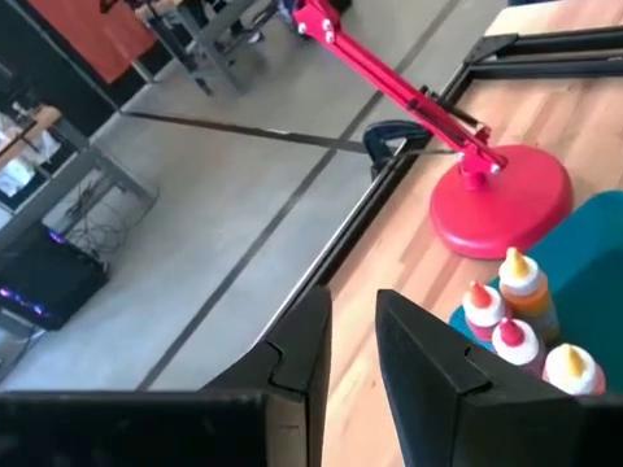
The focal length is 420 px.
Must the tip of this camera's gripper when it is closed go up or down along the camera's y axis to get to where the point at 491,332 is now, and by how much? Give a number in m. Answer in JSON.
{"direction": "down", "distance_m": 0.054}

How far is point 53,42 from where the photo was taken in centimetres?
423.8

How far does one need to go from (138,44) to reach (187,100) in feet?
3.70

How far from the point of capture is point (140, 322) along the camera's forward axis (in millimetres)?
2250

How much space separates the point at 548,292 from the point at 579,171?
208mm

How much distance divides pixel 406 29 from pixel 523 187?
2.62 metres

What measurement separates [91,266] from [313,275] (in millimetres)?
2570

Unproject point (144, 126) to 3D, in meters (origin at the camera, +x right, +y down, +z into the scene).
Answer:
(-1.701, -1.093, 4.327)

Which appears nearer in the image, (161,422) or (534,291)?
(161,422)

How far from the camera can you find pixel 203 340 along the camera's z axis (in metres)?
1.91

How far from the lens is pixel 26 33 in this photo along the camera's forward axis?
160.19 inches

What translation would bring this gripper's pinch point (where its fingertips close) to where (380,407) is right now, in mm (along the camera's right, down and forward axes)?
(54, 148, 290)

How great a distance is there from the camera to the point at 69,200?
3.04 meters

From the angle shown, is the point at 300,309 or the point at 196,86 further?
the point at 196,86

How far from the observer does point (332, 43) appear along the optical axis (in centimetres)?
43.5

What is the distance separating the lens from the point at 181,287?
225.5 cm

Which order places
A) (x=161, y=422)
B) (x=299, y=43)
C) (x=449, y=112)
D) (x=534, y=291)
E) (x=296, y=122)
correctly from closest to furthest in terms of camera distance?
1. (x=161, y=422)
2. (x=534, y=291)
3. (x=449, y=112)
4. (x=296, y=122)
5. (x=299, y=43)

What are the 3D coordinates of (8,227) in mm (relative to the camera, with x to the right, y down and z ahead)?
(-1791, -34, 2506)

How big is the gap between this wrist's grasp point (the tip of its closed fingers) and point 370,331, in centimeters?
36.4

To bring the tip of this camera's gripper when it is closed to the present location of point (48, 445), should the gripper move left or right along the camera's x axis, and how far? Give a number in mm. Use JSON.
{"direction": "left", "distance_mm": 35}

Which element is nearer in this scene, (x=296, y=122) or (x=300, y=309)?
(x=300, y=309)

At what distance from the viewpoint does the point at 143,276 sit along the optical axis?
252.1 cm

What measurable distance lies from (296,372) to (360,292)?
1.452 feet

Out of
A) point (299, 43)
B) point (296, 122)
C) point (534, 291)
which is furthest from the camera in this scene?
point (299, 43)

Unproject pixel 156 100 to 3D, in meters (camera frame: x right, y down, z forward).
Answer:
(-1.709, -1.468, 4.674)

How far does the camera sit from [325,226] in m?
1.96

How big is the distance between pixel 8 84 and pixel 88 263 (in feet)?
4.20
